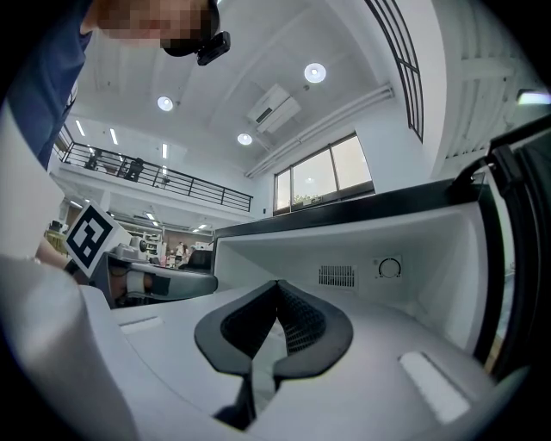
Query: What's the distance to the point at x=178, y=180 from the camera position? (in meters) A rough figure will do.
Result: roughly 3.7 meters
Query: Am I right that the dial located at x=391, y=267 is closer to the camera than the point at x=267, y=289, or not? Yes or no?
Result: no
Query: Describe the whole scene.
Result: A gripper with black, textured jaws is in front of a white compartment that has a vent and a round fitting on its back wall. Behind it is a bright, high-ceilinged room with round ceiling lights, a window and an upper level with a black railing. A person in a dark blue top is partly visible at the upper left, near a black and white square marker.
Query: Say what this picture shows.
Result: A wide-angle view from a gripper with black jaws in front of a white, open-fronted compartment, inside a large room with a high white ceiling.
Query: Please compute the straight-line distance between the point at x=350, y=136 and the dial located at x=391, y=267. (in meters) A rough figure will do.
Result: roughly 4.1 meters
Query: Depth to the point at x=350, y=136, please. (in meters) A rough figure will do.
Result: roughly 3.0 meters
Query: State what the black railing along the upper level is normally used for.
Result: It is normally used to keep people from falling off the raised level.
